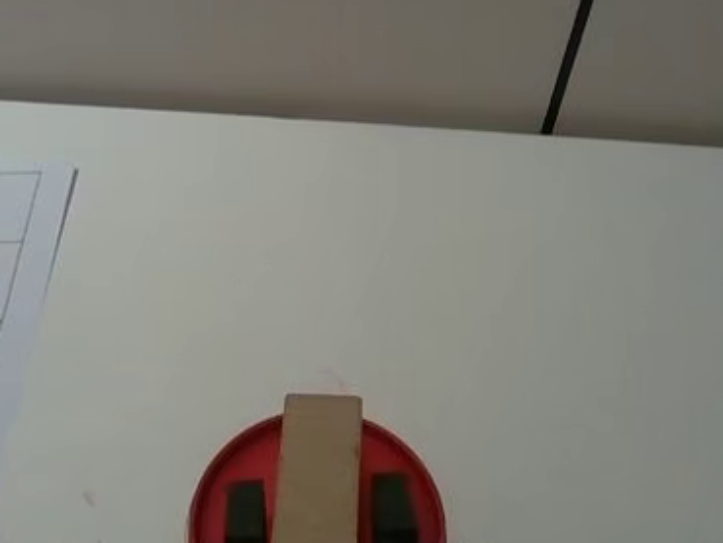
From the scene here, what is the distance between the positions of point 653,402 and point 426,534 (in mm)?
87

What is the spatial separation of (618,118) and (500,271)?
0.088m

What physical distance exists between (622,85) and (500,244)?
0.262 feet

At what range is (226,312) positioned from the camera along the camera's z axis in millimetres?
236

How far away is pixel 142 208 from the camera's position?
25.9cm

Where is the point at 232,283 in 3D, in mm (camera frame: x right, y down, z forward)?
(-41, 4, 243)

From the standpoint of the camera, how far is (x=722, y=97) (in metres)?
0.290

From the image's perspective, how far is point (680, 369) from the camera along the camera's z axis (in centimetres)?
23.8

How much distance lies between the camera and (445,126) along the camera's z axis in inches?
11.94

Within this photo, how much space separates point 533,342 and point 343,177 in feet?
0.288

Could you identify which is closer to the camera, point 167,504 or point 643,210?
point 167,504

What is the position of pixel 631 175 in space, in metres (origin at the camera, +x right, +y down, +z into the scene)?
(0.096, -0.034, 0.284)

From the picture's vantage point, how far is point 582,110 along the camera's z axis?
29.7cm

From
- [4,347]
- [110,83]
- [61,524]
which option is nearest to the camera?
[61,524]

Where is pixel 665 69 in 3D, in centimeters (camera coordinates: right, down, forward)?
(10.6, -7.1, 28.3)

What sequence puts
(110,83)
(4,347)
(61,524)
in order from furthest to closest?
(110,83) → (4,347) → (61,524)

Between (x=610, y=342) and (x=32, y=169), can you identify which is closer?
(x=610, y=342)

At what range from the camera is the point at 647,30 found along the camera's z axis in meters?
0.272

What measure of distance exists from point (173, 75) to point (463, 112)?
110 mm

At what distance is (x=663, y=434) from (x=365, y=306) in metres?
0.093

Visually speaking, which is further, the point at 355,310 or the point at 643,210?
the point at 643,210

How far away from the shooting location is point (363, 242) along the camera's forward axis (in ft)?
0.845

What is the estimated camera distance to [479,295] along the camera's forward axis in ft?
0.814
